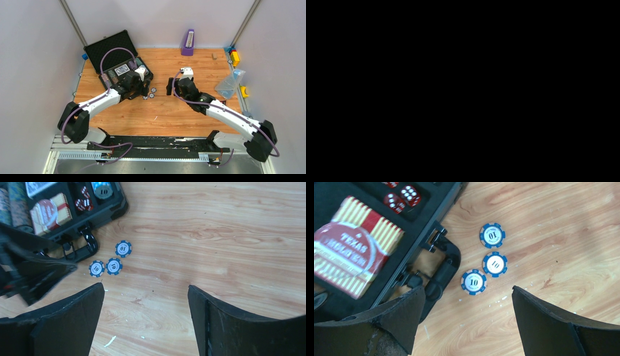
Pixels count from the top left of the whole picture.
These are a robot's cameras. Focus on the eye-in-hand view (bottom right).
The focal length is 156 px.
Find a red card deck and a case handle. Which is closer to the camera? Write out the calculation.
Red card deck: at (353, 258), depth ≈ 16.2 cm
Case handle: at (442, 276), depth ≈ 21.3 cm
Depths: 16.2 < 21.3
Answer: red card deck
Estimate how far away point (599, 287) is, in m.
0.263
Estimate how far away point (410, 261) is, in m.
0.188
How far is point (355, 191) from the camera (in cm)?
16.9
